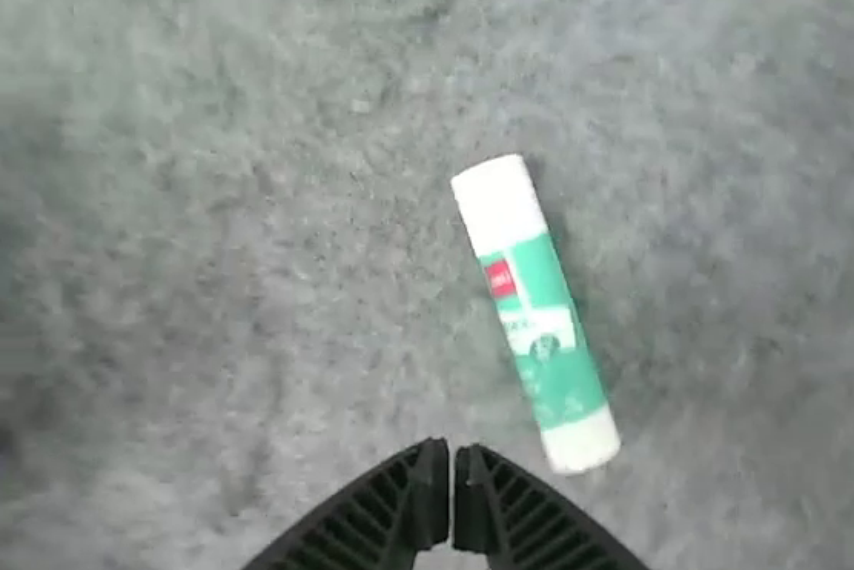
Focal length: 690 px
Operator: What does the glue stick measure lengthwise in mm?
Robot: 83 millimeters
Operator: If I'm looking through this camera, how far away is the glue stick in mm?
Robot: 174 millimeters
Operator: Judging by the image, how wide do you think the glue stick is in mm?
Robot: 19 millimeters
